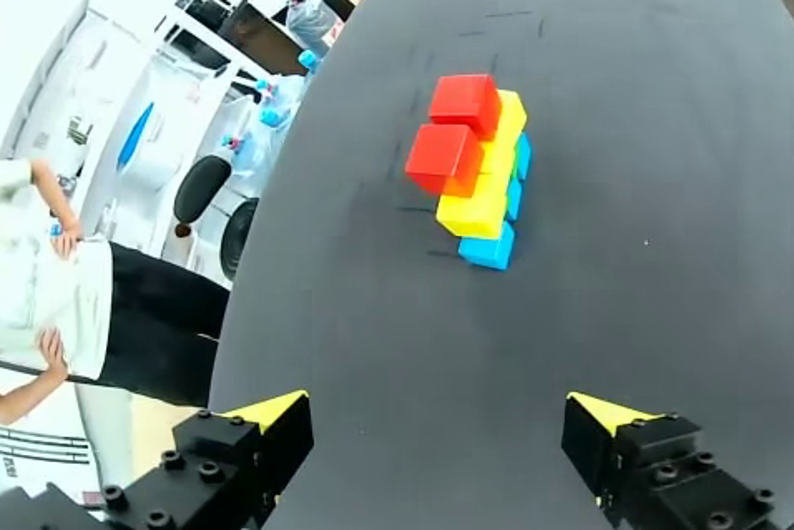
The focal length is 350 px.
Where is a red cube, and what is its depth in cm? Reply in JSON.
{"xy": [442, 163], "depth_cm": 17.1}
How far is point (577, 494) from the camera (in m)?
0.201
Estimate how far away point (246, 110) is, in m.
1.339
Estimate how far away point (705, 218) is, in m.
0.204
